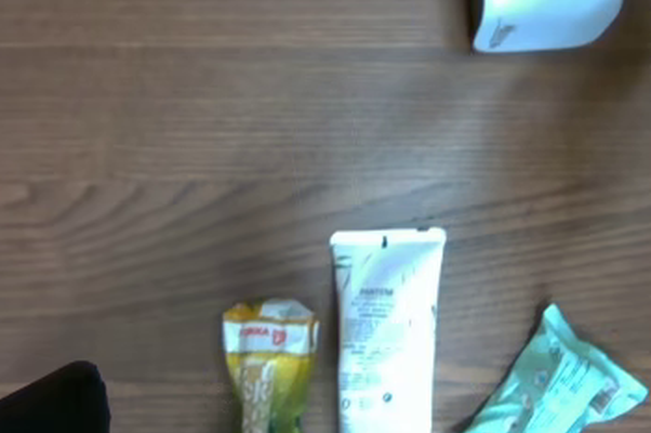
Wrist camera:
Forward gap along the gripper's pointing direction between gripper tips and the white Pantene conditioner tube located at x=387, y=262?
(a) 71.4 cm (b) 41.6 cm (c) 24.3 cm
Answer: (c)
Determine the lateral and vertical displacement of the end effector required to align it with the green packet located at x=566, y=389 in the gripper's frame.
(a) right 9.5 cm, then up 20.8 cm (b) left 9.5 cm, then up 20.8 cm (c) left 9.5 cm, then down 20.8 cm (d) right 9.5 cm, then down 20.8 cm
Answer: (d)
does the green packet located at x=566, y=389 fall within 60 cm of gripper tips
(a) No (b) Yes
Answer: (b)
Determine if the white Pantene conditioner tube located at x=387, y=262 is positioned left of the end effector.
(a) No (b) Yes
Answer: (b)
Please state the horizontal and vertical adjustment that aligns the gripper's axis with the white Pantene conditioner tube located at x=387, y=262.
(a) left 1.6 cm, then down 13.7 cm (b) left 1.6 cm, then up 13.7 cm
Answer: (a)
